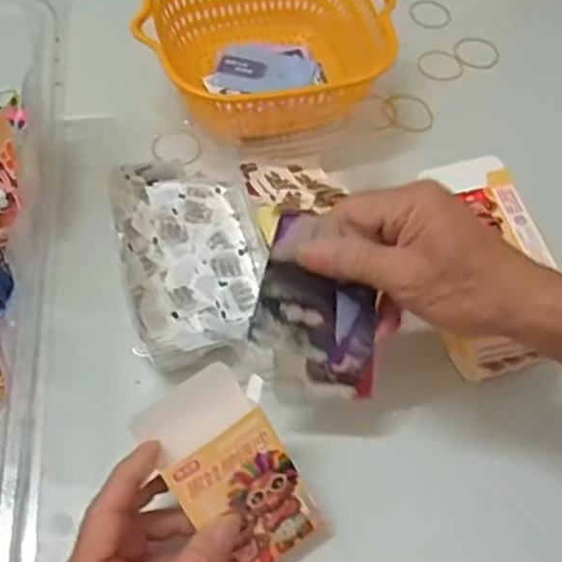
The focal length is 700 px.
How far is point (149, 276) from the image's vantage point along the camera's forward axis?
51.3cm

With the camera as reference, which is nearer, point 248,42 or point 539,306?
point 539,306

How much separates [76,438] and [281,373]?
0.148 metres

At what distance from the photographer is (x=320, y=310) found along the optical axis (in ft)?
1.401

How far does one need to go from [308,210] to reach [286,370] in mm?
158

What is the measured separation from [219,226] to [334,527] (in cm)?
24.3

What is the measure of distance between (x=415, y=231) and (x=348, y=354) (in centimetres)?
9.2

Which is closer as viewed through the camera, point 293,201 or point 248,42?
point 293,201

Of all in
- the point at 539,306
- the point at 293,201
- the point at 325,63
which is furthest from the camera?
the point at 325,63

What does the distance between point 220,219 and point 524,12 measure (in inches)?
17.77

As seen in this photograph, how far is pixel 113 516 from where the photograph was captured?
36.7cm

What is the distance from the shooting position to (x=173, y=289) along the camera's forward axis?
1.691 feet

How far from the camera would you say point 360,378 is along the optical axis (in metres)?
0.441

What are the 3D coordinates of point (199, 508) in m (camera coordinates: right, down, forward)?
(-0.045, 0.127, 0.394)

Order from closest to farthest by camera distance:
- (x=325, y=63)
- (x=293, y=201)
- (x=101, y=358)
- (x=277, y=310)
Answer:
(x=277, y=310) < (x=101, y=358) < (x=293, y=201) < (x=325, y=63)

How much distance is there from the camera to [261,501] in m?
0.408

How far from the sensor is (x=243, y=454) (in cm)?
39.7

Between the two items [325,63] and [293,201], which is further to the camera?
[325,63]

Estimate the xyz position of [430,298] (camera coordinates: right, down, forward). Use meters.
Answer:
(0.080, 0.009, 0.377)

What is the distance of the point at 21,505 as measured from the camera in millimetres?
321

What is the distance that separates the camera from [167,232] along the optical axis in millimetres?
538

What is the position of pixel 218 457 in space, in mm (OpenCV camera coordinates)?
(-35, 98, 393)

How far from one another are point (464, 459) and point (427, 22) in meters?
0.474
